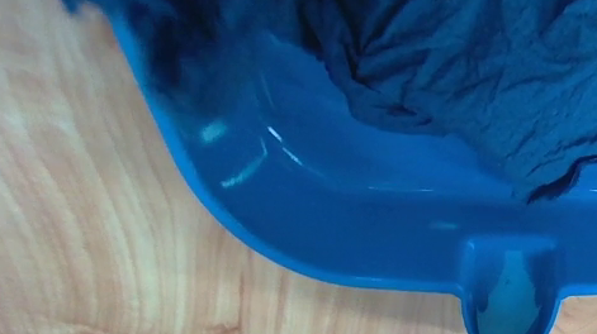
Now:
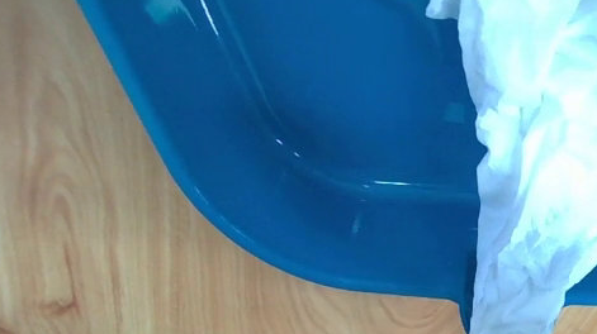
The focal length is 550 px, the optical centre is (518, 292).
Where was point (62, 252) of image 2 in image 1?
[238, 281]
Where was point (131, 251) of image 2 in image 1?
[301, 284]
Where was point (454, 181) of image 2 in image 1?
out of view
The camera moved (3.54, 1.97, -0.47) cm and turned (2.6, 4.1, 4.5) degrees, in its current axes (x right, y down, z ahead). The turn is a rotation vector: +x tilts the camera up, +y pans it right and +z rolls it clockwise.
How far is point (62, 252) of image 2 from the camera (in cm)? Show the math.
In image 1: (238, 281)
Lens distortion: too large to triangulate
Depth by eye ≈ 13.8 cm
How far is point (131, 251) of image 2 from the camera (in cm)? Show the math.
In image 1: (301, 284)
Lens distortion: small
With the camera's turn undone = (301, 284) rotated by (-2.6, -4.1, -4.5) degrees = (255, 328)
Disparity in x = 255 - 131 = 124 px
Pixels from centre = 255 - 518 = -263 px
Depth = (focal length * move right - pixels from centre * move ahead) / disparity = (550 * 3.54 - (-263) * (-0.47)) / 124 = (1947 - 123.61) / 124 = 1823.39 / 124 = 14.7 cm
